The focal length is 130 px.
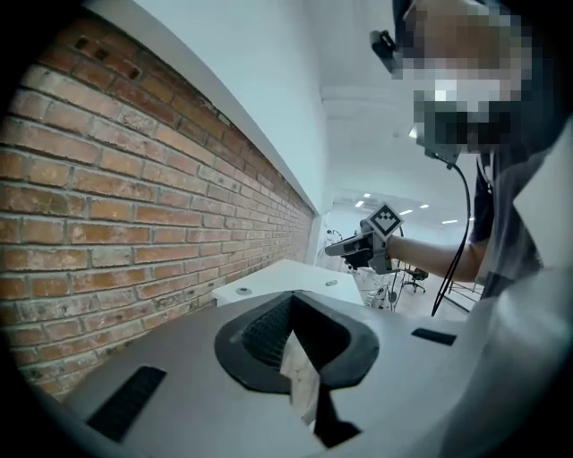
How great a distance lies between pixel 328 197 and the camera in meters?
2.859

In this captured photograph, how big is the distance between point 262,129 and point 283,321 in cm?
61.9

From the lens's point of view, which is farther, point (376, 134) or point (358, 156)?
point (358, 156)

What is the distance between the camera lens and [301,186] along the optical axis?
1157 mm

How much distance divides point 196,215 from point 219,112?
1.355 feet

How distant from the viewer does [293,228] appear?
5.350 feet

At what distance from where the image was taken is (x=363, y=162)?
258.4 cm

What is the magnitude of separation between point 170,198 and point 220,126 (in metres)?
0.339

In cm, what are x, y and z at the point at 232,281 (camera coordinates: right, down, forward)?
(-31.0, 29.3, 68.6)

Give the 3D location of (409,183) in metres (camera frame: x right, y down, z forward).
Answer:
(2.611, -0.960, 2.290)

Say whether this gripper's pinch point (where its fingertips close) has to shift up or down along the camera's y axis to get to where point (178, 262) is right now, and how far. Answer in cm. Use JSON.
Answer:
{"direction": "down", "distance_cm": 6.5}

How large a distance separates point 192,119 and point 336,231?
565.2 centimetres

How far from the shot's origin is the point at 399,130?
1693mm

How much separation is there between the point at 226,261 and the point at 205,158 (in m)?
0.470

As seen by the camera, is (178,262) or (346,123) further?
(346,123)

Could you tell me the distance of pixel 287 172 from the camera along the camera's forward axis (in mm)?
888

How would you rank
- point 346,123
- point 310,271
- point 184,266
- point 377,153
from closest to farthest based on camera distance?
point 184,266
point 310,271
point 346,123
point 377,153

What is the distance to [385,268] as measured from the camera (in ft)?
0.869

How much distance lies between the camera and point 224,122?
0.438 metres

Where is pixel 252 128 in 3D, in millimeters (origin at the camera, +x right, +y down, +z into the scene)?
(-144, -400, 462)

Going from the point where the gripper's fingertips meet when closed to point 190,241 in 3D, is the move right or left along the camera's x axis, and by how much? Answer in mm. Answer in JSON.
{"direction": "left", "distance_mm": 361}

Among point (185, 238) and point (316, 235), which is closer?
point (185, 238)

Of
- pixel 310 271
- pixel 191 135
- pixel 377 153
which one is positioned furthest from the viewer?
pixel 377 153

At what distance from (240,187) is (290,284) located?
559 millimetres

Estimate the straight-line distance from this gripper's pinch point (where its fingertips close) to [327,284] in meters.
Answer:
0.727

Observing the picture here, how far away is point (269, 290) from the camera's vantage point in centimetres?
57.9

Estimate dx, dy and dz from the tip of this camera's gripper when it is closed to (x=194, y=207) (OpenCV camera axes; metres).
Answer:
(-0.339, -0.128, 0.310)
